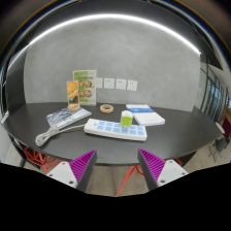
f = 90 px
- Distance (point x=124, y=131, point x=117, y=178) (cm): 113.0
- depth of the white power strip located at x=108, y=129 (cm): 45.4
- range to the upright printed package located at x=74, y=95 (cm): 60.6
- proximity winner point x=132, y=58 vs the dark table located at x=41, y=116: dark table located at x=41, y=116
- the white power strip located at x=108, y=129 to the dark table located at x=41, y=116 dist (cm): 58.4
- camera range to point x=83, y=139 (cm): 41.5
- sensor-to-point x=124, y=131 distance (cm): 45.4
